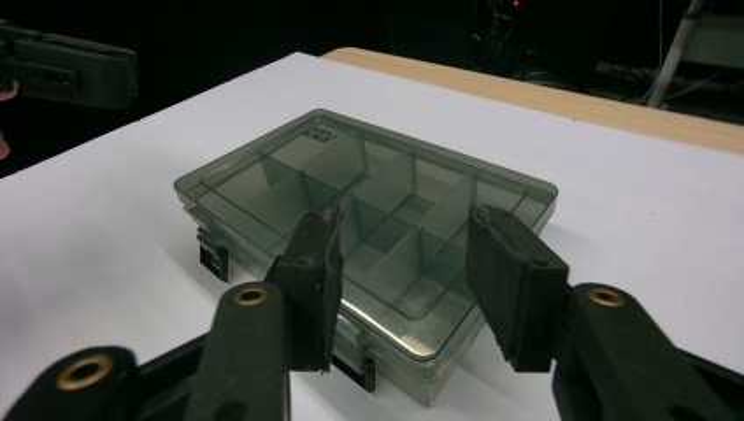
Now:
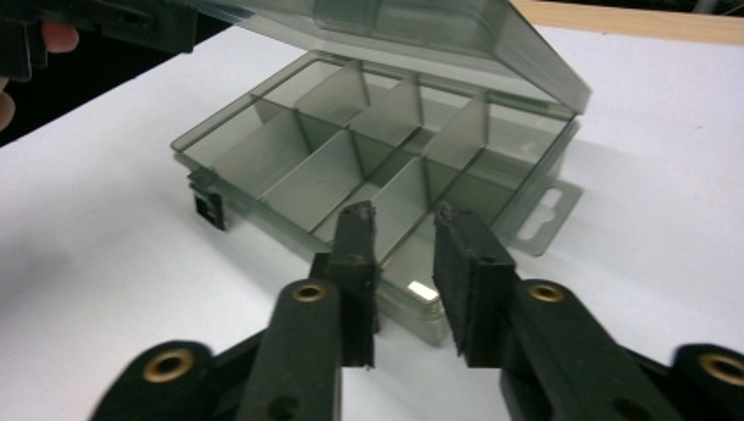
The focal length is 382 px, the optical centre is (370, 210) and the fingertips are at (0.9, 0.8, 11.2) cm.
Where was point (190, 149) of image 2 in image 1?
[196, 199]
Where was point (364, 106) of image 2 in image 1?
[363, 171]
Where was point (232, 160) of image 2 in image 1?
[239, 216]
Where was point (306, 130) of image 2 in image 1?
[310, 193]
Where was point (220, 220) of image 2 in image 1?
[224, 272]
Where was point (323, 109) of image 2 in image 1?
[326, 173]
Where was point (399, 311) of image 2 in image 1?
[394, 372]
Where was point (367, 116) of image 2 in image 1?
[369, 185]
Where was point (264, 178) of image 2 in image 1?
[268, 234]
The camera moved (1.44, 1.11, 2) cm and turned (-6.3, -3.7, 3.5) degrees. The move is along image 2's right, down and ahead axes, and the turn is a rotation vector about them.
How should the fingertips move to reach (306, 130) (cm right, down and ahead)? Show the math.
Same point in image 1: (310, 193)
Lens distortion: small
With the camera's turn undone = (310, 193) rotated by (6.3, 3.7, -3.5) degrees = (332, 154)
Parallax in x = 332 − 306 = 26 px
Pixels from centre = 332 − 370 = -38 px
Depth = (focal length × move right − pixels from centre × move ahead) ÷ parallax = (382 × 1.44 − (-38) × 2) ÷ 26 = (550.08 − (-76)) ÷ 26 = 626.08 ÷ 26 = 24.1 cm
Right of the camera = (x − centre x) × depth ÷ focal length = (306 − 370) × 24.1 ÷ 382 = -4.0 cm
Down from the camera = (y − centre y) × depth ÷ focal length = (130 − 210) × 24.1 ÷ 382 = -5.0 cm
From the fingertips = (right, down, depth) − fingertips = (-4.0, -5.0, 24.1) − (0.9, 0.8, 11.2) = (-4.9, -5.8, 12.9) cm
Between the fingers? no
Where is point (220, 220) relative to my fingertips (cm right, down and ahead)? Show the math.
Same point in image 1: (224, 272)
Lens distortion: small
With the camera's turn undone = (224, 272) rotated by (6.3, 3.7, -3.5) degrees = (256, 236)
Parallax in x = 256 − 220 = 36 px
Pixels from centre = 256 − 370 = -114 px
Depth = (focal length × move right − pixels from centre × move ahead) ÷ parallax = (382 × 1.44 − (-114) × 2) ÷ 36 = (550.08 − (-228)) ÷ 36 = 778.08 ÷ 36 = 21.6 cm
Right of the camera = (x − centre x) × depth ÷ focal length = (220 − 370) × 21.6 ÷ 382 = -8.5 cm
Down from the camera = (y − centre y) × depth ÷ focal length = (220 − 210) × 21.6 ÷ 382 = 0.6 cm
From the fingertips = (right, down, depth) − fingertips = (-8.5, 0.6, 21.6) − (0.9, 0.8, 11.2) = (-9.4, -0.2, 10.4) cm
Between the fingers? no
